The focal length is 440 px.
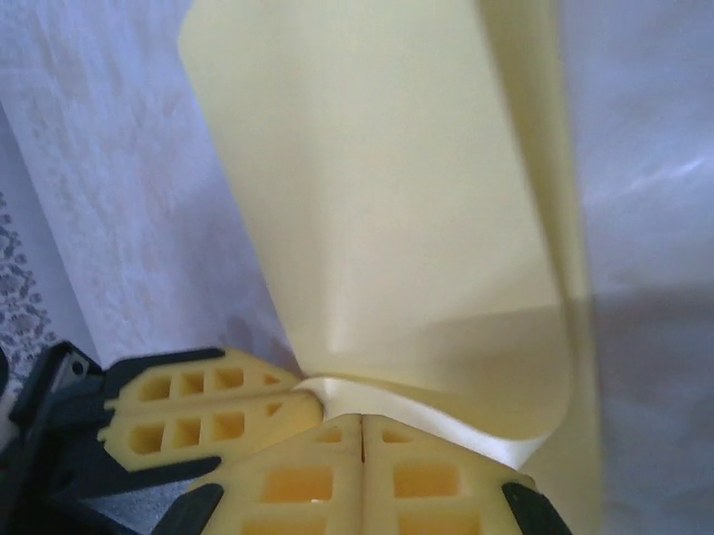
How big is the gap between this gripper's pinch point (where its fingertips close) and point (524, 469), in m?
0.036

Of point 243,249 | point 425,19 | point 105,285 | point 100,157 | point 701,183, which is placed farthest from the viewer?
point 105,285

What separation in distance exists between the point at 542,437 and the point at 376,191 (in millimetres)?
63

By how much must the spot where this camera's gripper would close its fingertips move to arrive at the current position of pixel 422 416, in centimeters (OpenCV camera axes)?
(1.5, 0.0, 1.5)

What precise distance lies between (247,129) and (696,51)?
0.372ft

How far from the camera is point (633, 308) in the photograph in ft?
0.223

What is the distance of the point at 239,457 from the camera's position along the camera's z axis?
12.5 centimetres

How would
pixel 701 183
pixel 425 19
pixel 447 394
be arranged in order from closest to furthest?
pixel 701 183, pixel 425 19, pixel 447 394

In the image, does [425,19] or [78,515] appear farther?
[78,515]

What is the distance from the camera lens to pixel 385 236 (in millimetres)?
104

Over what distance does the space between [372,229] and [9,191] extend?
28.32 inches

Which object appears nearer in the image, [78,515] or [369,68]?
[369,68]

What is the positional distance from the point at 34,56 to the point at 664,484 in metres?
0.455

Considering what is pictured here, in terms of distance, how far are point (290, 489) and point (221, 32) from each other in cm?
12.7

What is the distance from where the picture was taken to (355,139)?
10.3cm

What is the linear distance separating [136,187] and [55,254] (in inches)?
19.96

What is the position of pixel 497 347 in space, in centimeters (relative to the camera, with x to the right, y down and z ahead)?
(2.9, 1.5, 9.0)

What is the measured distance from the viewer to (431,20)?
79 millimetres

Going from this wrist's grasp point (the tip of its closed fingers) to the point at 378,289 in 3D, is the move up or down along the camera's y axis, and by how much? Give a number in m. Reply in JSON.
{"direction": "up", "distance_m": 0.031}

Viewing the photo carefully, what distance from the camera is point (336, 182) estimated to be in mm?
112

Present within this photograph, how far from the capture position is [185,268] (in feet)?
0.721

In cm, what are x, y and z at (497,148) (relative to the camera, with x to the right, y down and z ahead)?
(2.5, -2.2, 7.7)

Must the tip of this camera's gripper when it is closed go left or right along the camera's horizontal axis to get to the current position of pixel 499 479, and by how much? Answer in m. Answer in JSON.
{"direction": "right", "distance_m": 0.020}

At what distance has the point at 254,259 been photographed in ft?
0.524

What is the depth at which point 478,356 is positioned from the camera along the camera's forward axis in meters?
0.094

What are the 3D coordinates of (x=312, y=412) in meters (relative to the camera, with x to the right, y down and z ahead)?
(-0.014, 0.045, 0.142)

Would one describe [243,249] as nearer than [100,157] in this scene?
Yes
